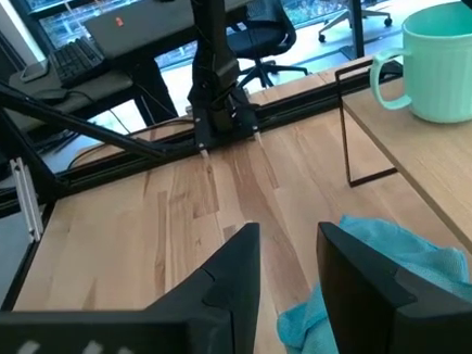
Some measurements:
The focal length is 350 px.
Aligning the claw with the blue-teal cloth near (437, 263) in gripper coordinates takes 17.6 cm to the right and 15.7 cm down.
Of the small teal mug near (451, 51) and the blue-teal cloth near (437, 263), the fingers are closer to the small teal mug.
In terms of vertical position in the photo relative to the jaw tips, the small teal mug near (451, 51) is further up.
